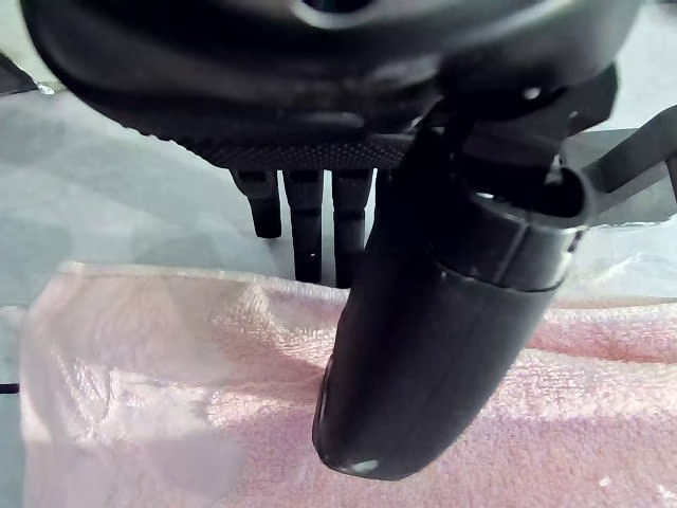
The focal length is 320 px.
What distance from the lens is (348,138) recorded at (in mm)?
56

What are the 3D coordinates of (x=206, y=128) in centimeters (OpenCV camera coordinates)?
(-2.4, -2.3, 5.4)

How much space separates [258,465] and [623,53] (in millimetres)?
267

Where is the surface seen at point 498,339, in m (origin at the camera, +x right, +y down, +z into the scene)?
(0.022, 0.011, 0.049)

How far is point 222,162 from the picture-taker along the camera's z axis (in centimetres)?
7.2

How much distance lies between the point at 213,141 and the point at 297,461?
0.101 metres

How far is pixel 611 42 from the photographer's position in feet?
0.146

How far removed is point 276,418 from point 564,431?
95 millimetres

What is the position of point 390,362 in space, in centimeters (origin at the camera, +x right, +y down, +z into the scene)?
(0.6, 1.6, 5.5)

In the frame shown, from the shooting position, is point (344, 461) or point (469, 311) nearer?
point (469, 311)

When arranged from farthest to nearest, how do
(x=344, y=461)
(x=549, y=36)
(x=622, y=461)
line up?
(x=622, y=461), (x=344, y=461), (x=549, y=36)

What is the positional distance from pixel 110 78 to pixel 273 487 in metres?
0.117

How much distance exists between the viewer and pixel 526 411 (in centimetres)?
10.6

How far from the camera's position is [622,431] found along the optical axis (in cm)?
10.4

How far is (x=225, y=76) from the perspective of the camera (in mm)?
44

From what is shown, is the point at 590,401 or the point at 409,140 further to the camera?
the point at 590,401

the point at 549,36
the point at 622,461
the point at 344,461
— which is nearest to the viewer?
the point at 549,36

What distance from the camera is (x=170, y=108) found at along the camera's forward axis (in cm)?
5.0

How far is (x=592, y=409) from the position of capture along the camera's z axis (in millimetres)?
105

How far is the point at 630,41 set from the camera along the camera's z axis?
0.176 m

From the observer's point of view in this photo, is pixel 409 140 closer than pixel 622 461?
Yes

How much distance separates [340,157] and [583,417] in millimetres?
112
